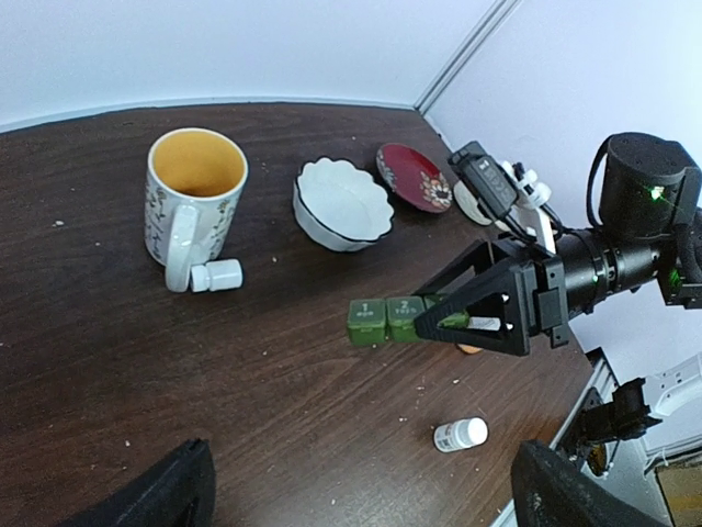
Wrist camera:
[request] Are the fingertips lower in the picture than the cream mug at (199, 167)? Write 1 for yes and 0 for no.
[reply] 1.
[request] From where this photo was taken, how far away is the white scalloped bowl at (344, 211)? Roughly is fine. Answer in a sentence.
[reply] Measured from the camera, the white scalloped bowl is 499 millimetres away.
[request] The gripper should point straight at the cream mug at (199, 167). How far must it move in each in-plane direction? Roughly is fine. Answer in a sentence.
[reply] To aim the arm at the cream mug, jog it 162 millimetres left and 47 millimetres up.
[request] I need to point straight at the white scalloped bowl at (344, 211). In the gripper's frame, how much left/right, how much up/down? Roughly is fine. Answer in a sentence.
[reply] In the end effector's frame, pointing the fingers straight at the white scalloped bowl at (344, 211) calls for a shift of 28 millimetres left and 41 millimetres down.
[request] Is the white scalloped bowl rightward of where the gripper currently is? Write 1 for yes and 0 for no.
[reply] 0
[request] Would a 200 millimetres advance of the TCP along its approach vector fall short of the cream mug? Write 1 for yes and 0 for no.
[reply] 1
